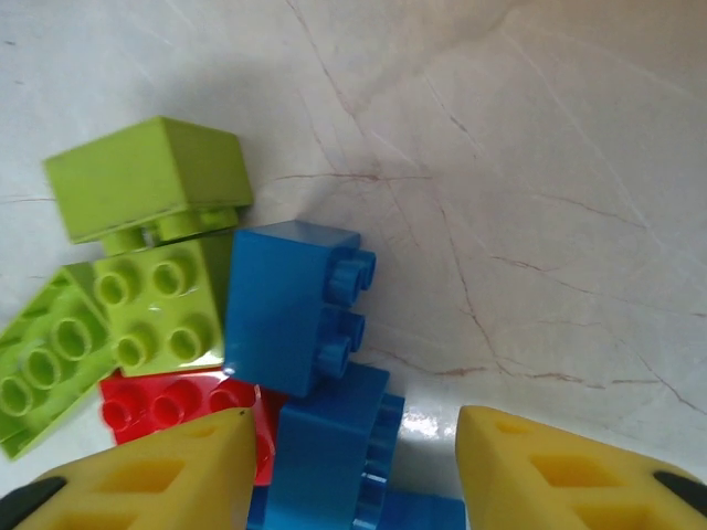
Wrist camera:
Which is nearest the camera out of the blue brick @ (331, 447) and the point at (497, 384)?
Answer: The blue brick @ (331, 447).
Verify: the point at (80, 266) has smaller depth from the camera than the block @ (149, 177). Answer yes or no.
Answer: No.
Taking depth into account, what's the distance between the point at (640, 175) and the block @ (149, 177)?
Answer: 104 mm.
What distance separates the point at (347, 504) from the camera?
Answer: 90 mm.
